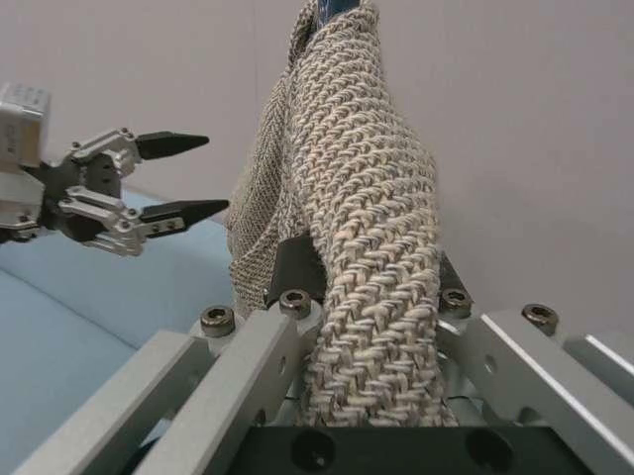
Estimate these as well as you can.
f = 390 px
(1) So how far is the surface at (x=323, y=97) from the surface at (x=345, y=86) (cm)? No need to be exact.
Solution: Straight line: 1cm.
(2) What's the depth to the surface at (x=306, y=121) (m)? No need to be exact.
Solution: Roughly 0.15m.
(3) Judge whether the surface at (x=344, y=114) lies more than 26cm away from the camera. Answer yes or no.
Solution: No
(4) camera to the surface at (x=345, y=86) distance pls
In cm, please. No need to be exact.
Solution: 16cm or so.
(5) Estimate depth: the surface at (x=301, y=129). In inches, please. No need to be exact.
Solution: I'd say 6in.
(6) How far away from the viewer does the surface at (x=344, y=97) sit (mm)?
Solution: Its depth is about 153mm.
